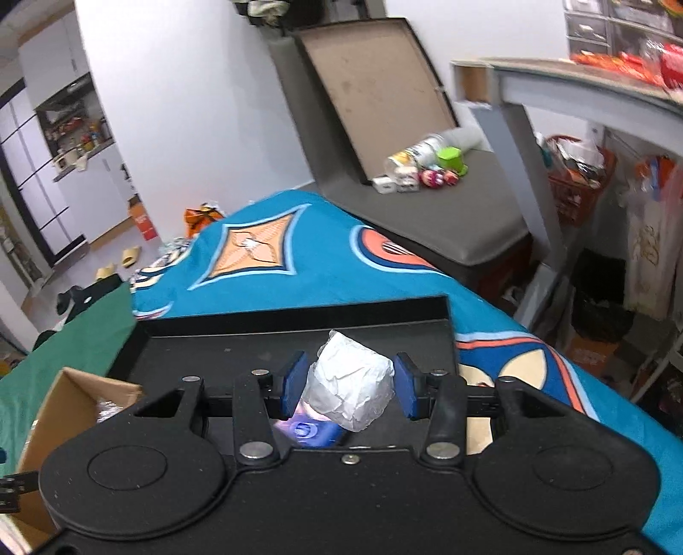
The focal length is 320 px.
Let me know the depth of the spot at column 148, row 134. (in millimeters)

about 1112 millimeters

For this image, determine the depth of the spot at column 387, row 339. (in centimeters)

about 29.5 centimeters

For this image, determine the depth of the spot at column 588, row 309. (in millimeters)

about 454 millimeters

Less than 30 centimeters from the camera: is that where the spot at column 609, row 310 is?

no

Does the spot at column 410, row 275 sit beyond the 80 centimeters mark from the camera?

no

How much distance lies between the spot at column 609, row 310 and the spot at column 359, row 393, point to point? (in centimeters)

about 56.7 centimeters

